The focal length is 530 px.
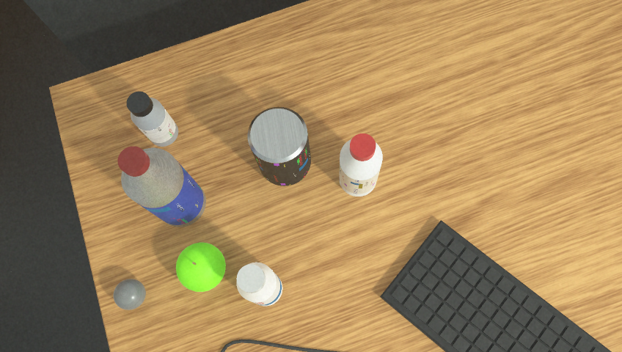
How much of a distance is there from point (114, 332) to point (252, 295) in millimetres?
228

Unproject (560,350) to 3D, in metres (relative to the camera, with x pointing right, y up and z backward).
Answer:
(0.304, -0.214, -0.644)

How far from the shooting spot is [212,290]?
2.296 feet

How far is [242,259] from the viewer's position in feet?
2.329

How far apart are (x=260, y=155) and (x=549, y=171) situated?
0.402 m

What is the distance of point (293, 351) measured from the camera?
2.209ft

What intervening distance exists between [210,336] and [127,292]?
120 mm

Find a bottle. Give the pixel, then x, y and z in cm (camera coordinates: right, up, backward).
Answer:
(259,284), at (-5.6, -11.7, -56.8)

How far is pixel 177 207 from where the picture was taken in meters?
0.647

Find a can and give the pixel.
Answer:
(280, 145)

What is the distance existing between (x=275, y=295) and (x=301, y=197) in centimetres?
14.9

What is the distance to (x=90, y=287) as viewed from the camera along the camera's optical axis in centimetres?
152.3

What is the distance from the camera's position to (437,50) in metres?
0.789

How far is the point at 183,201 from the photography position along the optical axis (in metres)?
0.644

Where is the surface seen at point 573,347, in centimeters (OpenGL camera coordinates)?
(32.2, -21.0, -64.8)

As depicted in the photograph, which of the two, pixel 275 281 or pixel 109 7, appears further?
pixel 109 7

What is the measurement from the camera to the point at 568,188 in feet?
2.362

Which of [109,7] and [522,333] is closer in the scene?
[522,333]
